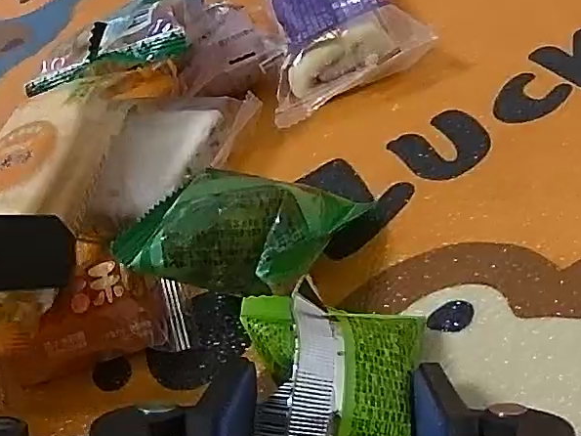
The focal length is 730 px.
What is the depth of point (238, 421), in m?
0.111
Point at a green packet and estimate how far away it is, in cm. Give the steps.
Pixel: (232, 233)
Edges: (226, 292), (251, 175)
Size in pixels = sqrt((251 - 226)**2 + (292 - 175)**2) = 120 px
Physical size ~ 3.2 cm
Distance = focal length * physical size / size in pixels = 730 * 3.2 / 120 = 19.5 cm
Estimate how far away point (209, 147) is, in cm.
24.4
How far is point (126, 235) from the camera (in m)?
0.202
